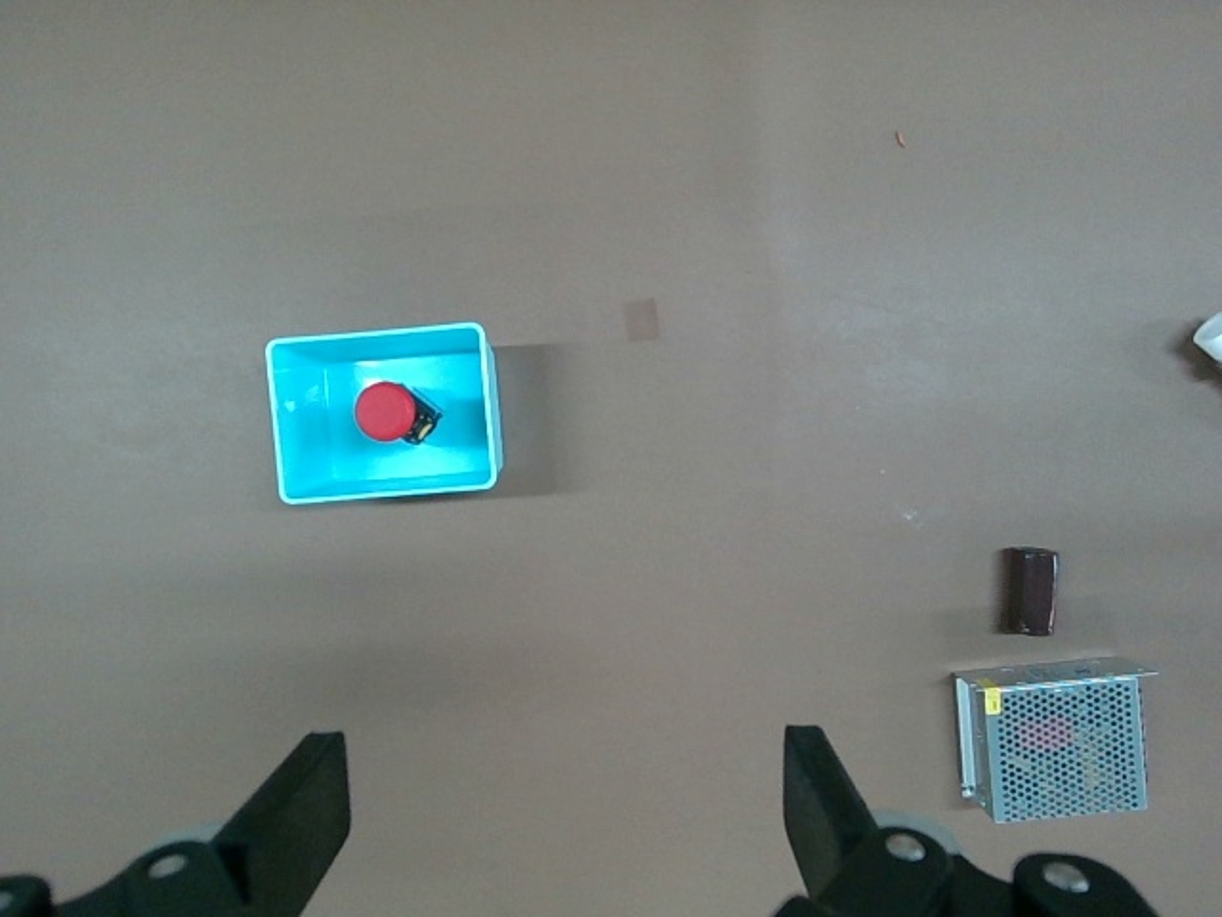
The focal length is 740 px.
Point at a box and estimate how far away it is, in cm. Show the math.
Location: (306, 430)
Opposite edges: (272, 424), (499, 405)
Size in pixels = √((499 − 272)² + (424 − 405)²) = 228 px
Actual size ≈ 14.9 cm
Distance = focal length × actual size ÷ size in pixels = 740 × 14.9 ÷ 228 = 48.4 cm
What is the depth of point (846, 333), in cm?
54.4
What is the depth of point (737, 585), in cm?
55.2
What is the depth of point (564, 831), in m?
0.56
